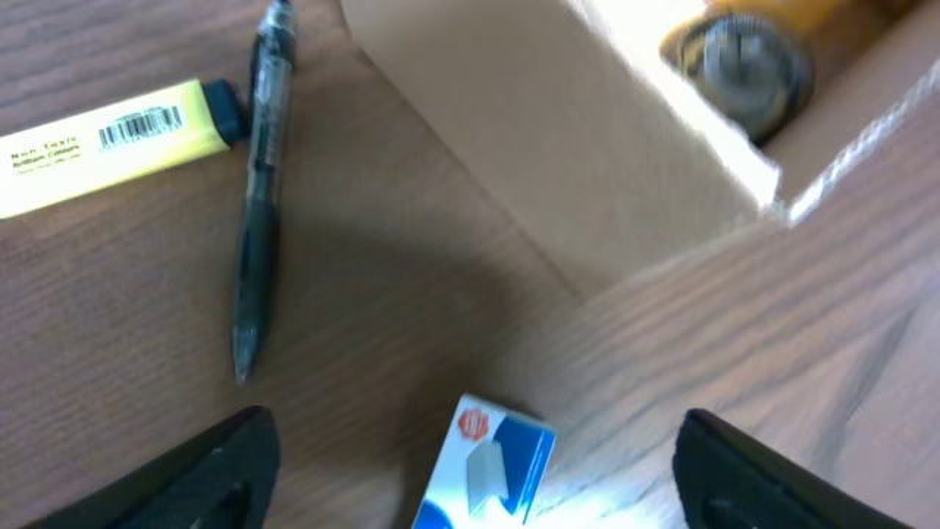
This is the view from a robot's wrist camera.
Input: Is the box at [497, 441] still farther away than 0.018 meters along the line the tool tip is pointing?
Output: Yes.
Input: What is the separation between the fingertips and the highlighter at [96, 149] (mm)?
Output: It measures 152 millimeters.
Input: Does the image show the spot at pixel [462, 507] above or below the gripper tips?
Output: The spot at pixel [462, 507] appears below the gripper tips in the image.
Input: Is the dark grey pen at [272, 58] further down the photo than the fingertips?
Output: No.
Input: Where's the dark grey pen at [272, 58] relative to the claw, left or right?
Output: left
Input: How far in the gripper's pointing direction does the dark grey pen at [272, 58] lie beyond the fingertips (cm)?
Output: Something like 11.7 centimeters.
